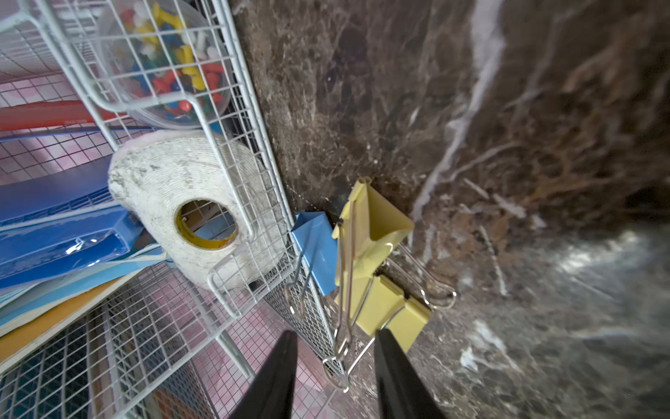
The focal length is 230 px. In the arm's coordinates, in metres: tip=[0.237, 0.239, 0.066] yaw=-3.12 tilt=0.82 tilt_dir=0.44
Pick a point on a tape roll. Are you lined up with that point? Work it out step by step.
Tape roll: pixel (164, 168)
Where the gripper would land if it went straight down: (408, 257)
Offset right in the image ≈ -0.135 m
Offset up in the image ≈ 0.021 m
Image right, in the arm's axes = (cos(yaw), sin(yaw)) = (cos(-3.12), sin(-3.12)) = (-1.000, -0.022)
Image up, in the arm's axes = (-sin(yaw), cos(yaw)) = (0.022, -1.000)
Move = offset right × image right + offset up × image up = -0.135 × (-1.000, -0.022) + 0.021 × (0.022, -1.000) = (0.135, -0.018) m
New position = tip + move = (0.237, 0.239) + (0.135, -0.018) = (0.372, 0.221) m
Length of the move = √(0.135² + (-0.018)²) = 0.136 m
Lined up (within 0.02 m)? 0.136 ≥ 0.02, so no
